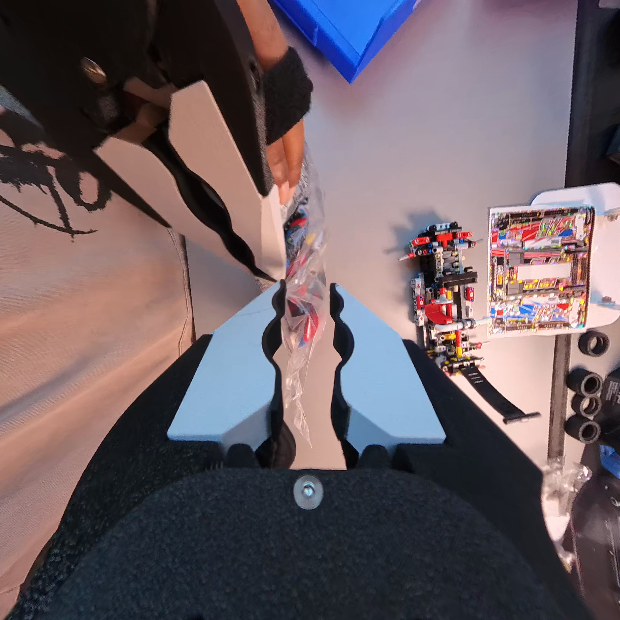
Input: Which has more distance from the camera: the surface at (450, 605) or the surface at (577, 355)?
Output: The surface at (577, 355) is further.
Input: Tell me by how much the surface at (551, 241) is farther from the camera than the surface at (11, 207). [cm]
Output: Just about 19.8 centimetres.
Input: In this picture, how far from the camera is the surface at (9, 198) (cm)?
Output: About 20.8 centimetres from the camera.
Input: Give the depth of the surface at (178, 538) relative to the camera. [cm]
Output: Around 4.4 centimetres.
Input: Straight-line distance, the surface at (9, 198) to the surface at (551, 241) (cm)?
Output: About 64.8 centimetres, straight-line.
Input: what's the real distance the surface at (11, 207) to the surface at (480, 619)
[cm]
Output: Best guess: 33.8 centimetres.
